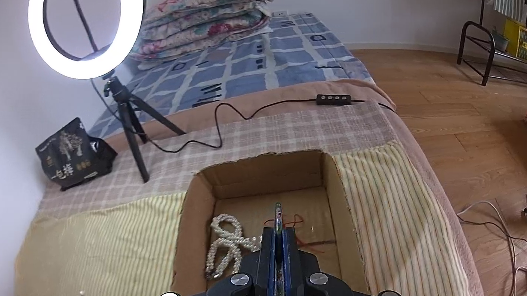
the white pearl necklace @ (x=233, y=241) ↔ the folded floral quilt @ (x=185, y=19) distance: 1.026 m
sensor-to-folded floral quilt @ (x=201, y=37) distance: 0.884 m
